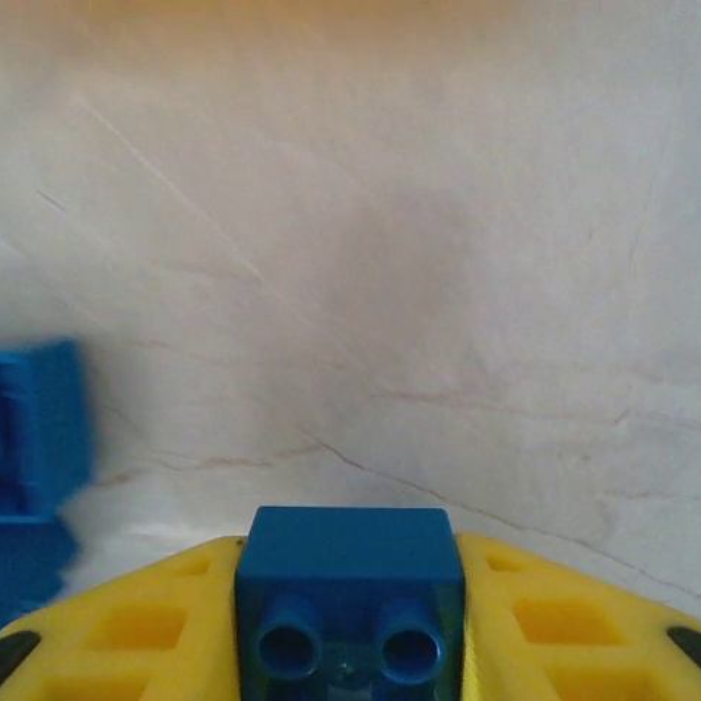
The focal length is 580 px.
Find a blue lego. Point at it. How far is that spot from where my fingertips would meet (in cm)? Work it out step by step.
Where the fingertips would meet: pixel (348, 568), depth ≈ 9.3 cm
Blue lego: pixel (351, 595), depth ≈ 7.3 cm
Forward = object depth - fingertip depth = 7.3 - 9.3 = -2.0 cm
Right of the fingertips ≈ 0.0 cm
Down from the fingertips ≈ -0.4 cm
Total distance = √(forward² + right² + down²) = √((-2.0)² + 0.0² + (-0.4)²) = 2.0 cm
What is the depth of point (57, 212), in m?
0.117
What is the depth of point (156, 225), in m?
0.116
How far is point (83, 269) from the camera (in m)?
0.119
